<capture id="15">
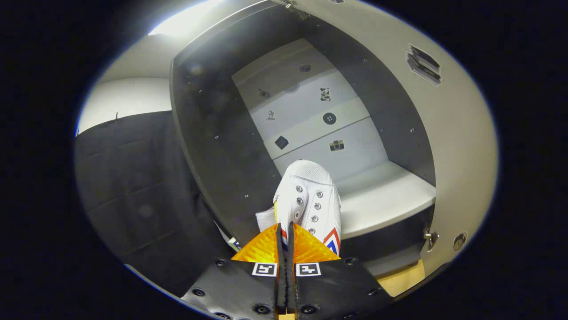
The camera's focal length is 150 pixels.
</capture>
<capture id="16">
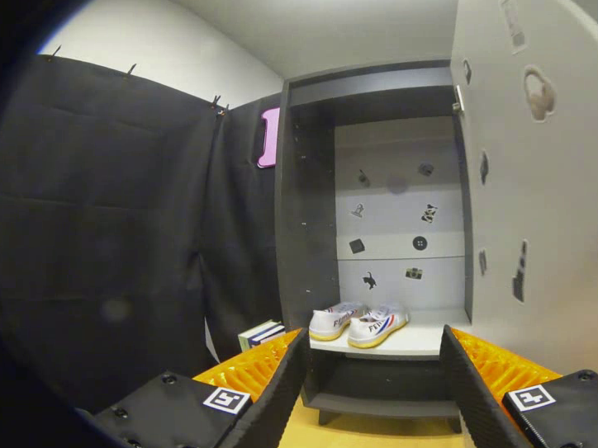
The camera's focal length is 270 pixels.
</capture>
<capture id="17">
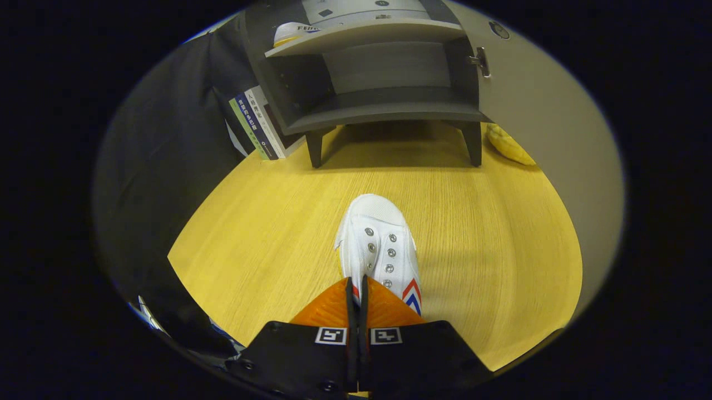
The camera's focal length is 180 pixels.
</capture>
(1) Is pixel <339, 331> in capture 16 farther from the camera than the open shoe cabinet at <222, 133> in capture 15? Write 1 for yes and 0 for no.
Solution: 1
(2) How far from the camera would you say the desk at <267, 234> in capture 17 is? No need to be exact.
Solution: 289 mm.
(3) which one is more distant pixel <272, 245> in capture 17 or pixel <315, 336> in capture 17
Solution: Pixel <272, 245> in capture 17.
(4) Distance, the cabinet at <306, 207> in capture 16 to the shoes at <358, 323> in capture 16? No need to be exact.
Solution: 300 mm.
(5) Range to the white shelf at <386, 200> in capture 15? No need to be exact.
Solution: 218 mm.
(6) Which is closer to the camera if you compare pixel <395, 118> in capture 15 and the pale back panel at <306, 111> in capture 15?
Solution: Pixel <395, 118> in capture 15.
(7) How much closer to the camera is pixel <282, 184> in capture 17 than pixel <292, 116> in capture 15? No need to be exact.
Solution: 68 mm.
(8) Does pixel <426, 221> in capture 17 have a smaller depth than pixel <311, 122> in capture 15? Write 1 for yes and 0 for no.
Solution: 1
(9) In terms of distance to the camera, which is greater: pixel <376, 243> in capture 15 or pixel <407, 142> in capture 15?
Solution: Pixel <376, 243> in capture 15.
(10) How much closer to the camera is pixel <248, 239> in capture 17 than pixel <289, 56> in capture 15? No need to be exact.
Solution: 85 mm.
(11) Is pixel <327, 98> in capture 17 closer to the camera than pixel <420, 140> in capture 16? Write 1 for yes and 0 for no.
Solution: 1
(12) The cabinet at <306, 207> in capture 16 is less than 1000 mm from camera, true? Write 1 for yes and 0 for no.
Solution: 1
